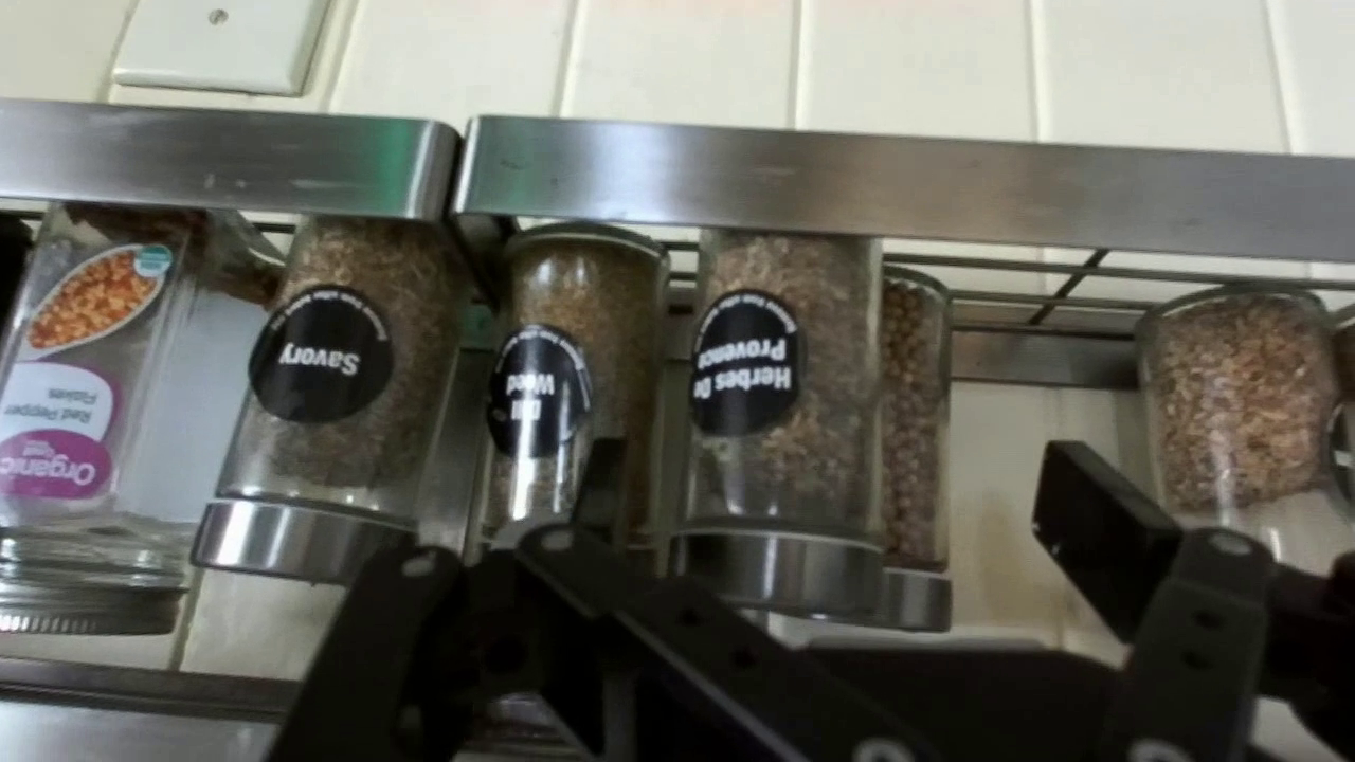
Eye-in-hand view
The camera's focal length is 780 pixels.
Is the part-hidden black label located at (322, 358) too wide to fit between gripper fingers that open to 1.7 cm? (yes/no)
Yes.
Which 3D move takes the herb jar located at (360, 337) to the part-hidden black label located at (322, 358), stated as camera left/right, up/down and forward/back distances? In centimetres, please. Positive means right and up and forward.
(-0.7, -0.5, -0.3)
